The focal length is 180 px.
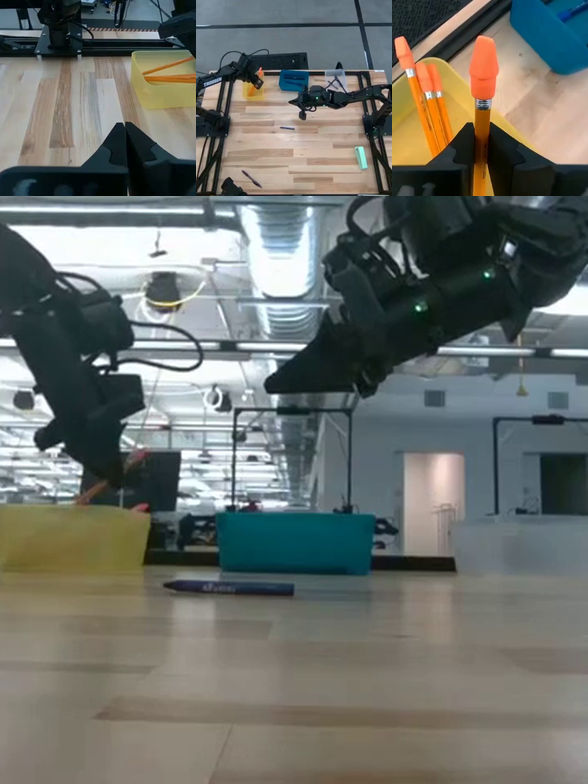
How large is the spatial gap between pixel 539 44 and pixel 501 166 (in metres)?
0.176

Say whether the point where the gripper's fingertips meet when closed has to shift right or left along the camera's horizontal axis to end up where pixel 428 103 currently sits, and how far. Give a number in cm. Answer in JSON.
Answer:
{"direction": "left", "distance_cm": 4.1}

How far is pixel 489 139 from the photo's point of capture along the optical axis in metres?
0.087

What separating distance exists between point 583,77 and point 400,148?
0.233 m

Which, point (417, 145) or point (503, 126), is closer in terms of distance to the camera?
point (503, 126)

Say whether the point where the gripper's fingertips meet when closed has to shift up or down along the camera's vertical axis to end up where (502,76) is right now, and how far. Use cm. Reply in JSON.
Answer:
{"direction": "up", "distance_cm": 4.5}

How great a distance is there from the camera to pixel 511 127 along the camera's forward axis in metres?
0.143

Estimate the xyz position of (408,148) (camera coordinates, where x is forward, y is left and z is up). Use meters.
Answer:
(0.180, 0.088, -0.055)

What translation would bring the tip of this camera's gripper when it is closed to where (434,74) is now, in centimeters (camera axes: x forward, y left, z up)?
(2.8, 3.8, 3.9)

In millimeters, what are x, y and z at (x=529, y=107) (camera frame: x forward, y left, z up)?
(216, -45, -11)

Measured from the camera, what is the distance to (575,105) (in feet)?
0.745

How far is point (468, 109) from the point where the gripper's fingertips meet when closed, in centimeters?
9.2

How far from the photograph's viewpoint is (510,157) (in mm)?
65

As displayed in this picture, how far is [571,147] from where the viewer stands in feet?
0.702

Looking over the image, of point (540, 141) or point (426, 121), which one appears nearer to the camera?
point (426, 121)

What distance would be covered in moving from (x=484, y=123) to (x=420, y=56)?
0.148 metres

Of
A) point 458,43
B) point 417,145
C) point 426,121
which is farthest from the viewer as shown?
point 458,43

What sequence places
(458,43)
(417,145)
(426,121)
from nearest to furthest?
1. (426,121)
2. (417,145)
3. (458,43)

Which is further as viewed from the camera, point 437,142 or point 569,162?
point 569,162

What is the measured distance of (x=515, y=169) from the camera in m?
0.059

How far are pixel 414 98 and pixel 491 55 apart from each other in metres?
0.087

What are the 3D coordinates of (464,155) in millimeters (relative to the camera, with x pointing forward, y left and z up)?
(64, 10, -21)

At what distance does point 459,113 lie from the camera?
19.9 cm

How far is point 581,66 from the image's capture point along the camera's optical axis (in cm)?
19.3

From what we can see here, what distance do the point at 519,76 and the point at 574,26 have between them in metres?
0.107

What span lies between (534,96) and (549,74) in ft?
0.114

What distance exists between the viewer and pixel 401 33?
0.481m
